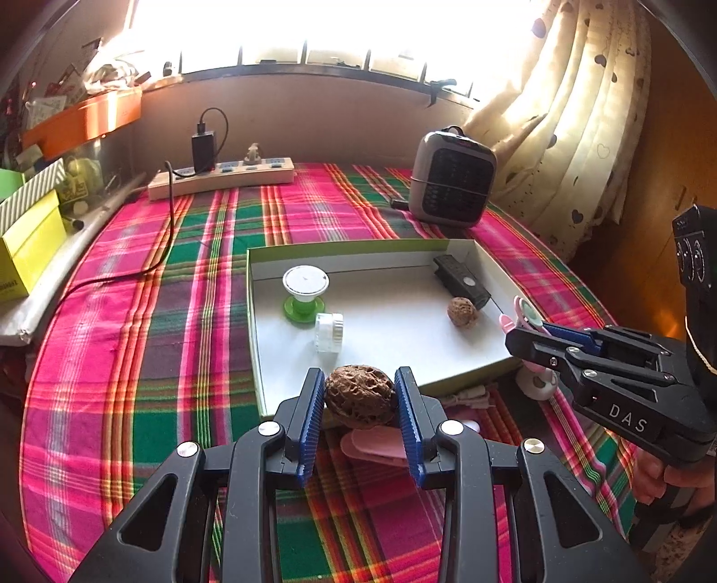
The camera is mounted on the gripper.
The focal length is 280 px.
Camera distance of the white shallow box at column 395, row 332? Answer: roughly 22.0 centimetres
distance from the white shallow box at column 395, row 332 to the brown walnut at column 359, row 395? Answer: roughly 12.3 centimetres
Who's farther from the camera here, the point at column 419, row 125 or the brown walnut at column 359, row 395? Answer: the point at column 419, row 125
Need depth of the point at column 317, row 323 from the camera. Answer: roughly 18.1 centimetres
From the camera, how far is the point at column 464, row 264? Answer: roughly 30.6 centimetres
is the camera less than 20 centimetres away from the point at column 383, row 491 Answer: yes
